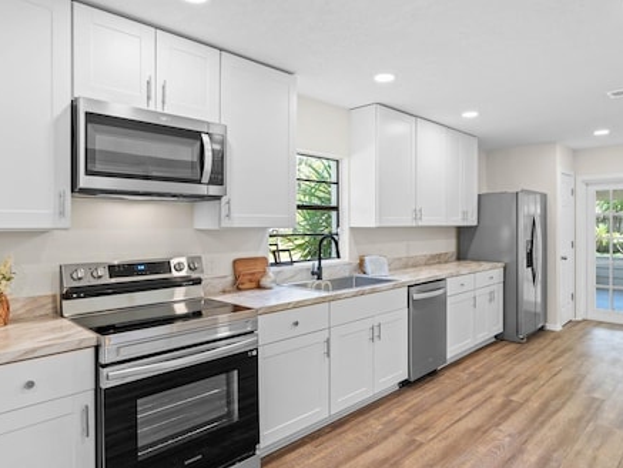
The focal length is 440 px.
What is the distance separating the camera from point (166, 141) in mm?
2397

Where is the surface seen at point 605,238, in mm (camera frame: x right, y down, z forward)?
(4079, 70, 5905)

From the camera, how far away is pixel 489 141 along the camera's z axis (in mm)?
5560

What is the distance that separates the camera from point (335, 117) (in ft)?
13.0

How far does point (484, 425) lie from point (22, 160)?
3137 mm

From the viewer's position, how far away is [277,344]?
2.60m

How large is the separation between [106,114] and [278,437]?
1991 millimetres

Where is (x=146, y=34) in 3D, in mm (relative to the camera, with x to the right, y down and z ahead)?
(-869, -1051, 2380)

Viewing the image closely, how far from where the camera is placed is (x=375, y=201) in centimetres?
387

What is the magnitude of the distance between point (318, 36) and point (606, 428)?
319 centimetres

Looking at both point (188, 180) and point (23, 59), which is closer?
point (23, 59)

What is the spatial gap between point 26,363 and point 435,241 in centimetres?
441

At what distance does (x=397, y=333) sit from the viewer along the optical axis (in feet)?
11.5

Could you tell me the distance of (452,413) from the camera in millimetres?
3209

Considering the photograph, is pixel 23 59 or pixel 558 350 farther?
pixel 558 350

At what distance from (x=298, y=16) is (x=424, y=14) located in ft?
2.14

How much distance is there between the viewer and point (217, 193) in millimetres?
2601

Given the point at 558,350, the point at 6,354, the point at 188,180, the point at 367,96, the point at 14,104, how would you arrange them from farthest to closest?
the point at 558,350 → the point at 367,96 → the point at 188,180 → the point at 14,104 → the point at 6,354

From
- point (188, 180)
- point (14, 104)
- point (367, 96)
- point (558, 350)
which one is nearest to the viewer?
point (14, 104)

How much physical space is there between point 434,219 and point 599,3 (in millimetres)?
2652

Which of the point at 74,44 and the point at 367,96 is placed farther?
the point at 367,96

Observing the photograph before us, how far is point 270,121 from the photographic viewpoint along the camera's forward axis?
2.97 m

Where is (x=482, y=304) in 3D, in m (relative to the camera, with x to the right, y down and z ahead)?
(1.88, 0.77, 4.72)
